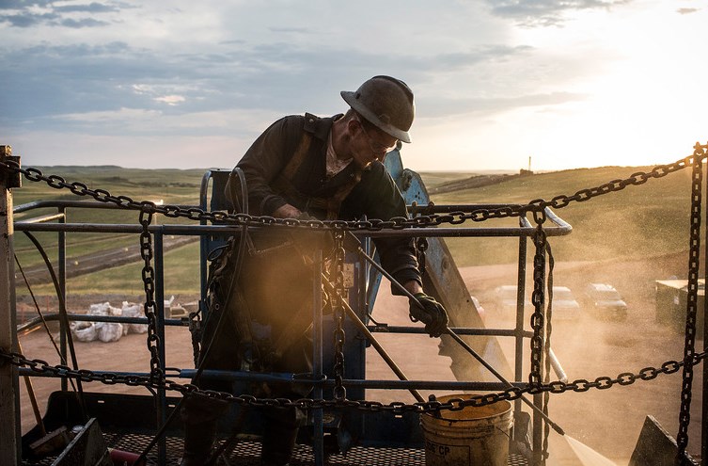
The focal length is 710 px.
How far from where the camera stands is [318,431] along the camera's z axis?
4008 millimetres

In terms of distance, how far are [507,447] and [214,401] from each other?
1.82 m

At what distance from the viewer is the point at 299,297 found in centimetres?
457

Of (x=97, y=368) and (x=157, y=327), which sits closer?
(x=157, y=327)

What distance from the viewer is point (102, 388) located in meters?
10.0

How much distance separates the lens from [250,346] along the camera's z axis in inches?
180

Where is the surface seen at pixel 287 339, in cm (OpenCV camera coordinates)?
(-43, 69, 461)

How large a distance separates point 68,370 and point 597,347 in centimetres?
1191

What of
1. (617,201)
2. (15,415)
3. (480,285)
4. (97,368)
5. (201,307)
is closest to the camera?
(15,415)

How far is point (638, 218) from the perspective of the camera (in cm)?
3089

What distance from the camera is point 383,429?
5.12m

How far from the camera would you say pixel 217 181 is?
5.37 m

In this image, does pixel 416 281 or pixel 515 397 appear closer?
pixel 515 397

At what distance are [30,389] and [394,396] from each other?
5868 millimetres

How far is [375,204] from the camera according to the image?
4.84 m

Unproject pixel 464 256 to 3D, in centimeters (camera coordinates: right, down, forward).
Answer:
(490, 104, 3134)

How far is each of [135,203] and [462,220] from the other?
162cm

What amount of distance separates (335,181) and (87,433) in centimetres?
212

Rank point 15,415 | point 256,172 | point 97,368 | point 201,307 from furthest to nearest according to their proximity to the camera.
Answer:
point 97,368, point 201,307, point 256,172, point 15,415

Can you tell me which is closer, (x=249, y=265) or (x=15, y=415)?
(x=15, y=415)

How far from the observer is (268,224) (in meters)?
3.50

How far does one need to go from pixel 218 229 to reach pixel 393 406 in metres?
1.33

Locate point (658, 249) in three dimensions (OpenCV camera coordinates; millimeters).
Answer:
(11716, 615, 27281)
